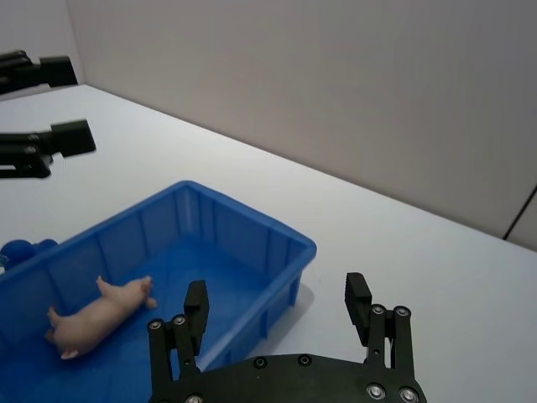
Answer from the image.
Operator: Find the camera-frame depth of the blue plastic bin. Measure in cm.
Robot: Somewhere near 36.8 centimetres.
